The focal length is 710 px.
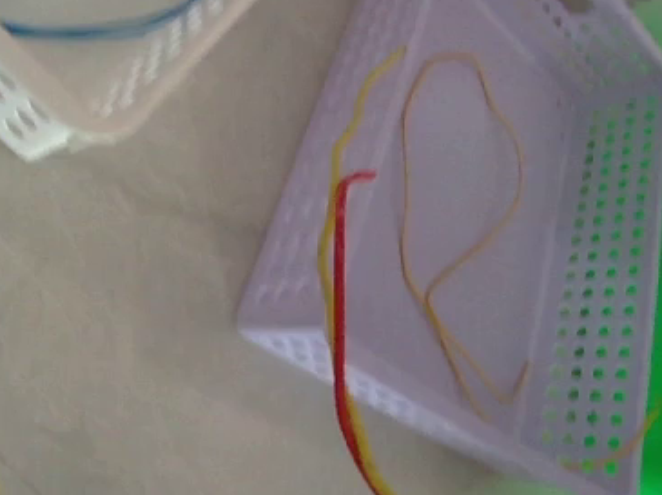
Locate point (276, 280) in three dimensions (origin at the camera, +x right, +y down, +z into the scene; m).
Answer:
(-0.025, 0.015, 0.334)

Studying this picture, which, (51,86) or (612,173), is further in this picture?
(612,173)

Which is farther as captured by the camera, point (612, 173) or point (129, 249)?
point (612, 173)

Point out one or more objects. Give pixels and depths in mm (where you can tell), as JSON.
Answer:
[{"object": "orange wire", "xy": [515, 153]}, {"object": "white basket", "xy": [29, 118]}, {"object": "lilac basket", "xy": [612, 234], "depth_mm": 505}]

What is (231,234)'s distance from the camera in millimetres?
354

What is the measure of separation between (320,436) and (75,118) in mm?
220

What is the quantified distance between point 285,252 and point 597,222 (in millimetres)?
281

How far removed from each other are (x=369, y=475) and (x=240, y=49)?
234 mm

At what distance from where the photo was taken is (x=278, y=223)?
0.361 meters

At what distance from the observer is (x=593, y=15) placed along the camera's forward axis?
506mm

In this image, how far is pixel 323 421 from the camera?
0.378 m

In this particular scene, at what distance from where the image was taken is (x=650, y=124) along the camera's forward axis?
1.730 feet

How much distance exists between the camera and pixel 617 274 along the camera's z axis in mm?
487

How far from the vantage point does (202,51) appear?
0.845 feet

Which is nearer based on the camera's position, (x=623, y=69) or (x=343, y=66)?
(x=343, y=66)

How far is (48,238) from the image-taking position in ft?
0.964

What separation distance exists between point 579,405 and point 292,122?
25.6 centimetres

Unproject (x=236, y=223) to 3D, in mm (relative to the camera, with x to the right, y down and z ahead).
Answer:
(-47, -12, 356)
